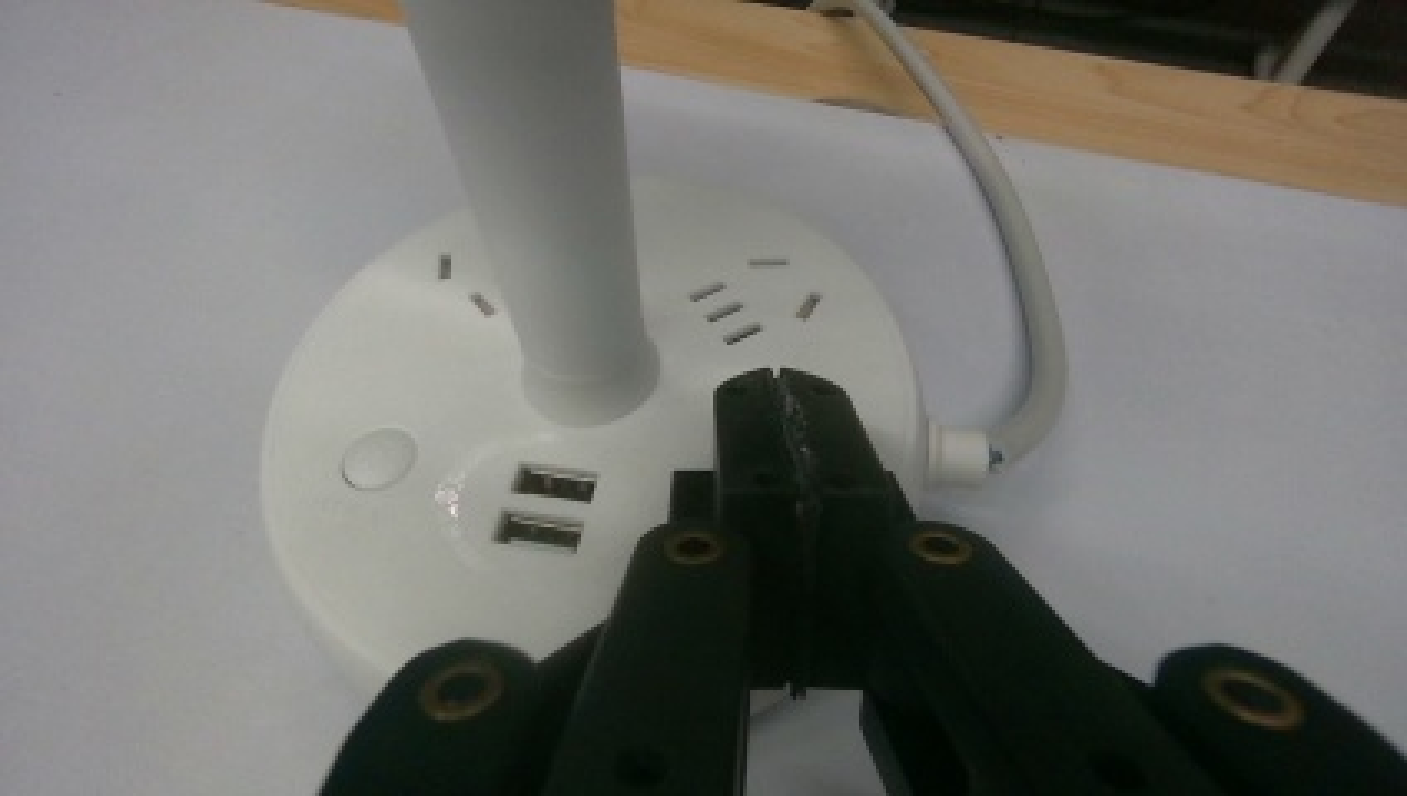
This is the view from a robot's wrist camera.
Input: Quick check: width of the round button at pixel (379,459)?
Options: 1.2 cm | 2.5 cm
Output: 1.2 cm
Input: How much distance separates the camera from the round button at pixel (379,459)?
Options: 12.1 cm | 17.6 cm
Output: 12.1 cm
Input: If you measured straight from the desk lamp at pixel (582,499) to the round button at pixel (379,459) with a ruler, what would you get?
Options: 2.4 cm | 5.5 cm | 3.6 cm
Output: 3.6 cm
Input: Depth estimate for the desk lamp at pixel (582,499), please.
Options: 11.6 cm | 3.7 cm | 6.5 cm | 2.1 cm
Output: 11.6 cm
